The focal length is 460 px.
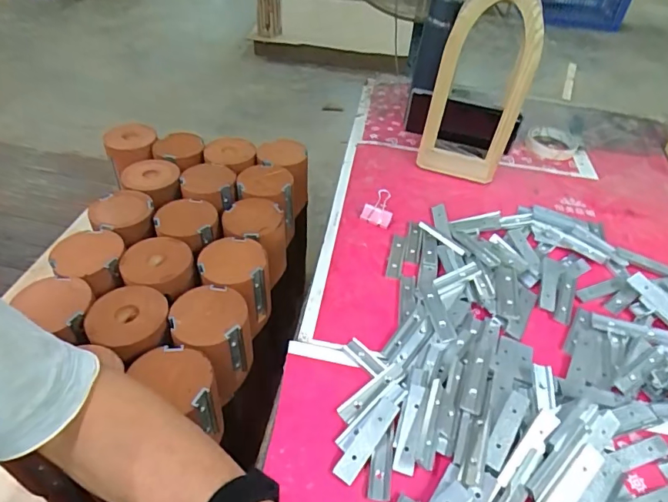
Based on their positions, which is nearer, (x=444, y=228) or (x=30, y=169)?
(x=444, y=228)

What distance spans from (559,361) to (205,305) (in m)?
0.380

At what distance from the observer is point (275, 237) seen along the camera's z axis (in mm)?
566

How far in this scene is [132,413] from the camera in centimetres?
29.6

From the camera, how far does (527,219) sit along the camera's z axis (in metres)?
0.649

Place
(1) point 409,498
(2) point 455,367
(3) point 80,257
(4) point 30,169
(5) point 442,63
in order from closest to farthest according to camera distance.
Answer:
(1) point 409,498, (2) point 455,367, (3) point 80,257, (5) point 442,63, (4) point 30,169

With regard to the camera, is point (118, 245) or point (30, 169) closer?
point (118, 245)

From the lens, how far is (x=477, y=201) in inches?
26.28

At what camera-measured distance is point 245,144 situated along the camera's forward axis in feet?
2.351

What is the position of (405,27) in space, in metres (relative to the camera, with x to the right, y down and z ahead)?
(0.382, -1.186, 2.436)

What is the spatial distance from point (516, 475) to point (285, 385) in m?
0.215

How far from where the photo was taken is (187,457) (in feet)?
0.918

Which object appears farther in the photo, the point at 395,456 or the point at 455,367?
the point at 455,367

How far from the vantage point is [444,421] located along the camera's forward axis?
41.4 centimetres

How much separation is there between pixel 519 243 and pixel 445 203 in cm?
11.6

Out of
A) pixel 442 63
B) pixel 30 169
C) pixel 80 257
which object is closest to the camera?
pixel 80 257

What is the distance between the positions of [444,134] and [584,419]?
47.4 cm

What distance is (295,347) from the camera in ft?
1.562

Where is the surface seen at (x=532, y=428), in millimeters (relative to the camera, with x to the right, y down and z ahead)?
(172, 154, 399)

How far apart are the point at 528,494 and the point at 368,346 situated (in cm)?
19.1

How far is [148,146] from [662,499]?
2.461 feet

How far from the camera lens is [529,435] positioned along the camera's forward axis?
1.301 feet

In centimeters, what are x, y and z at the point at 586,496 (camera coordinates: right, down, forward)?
(20.7, 20.2, 37.7)
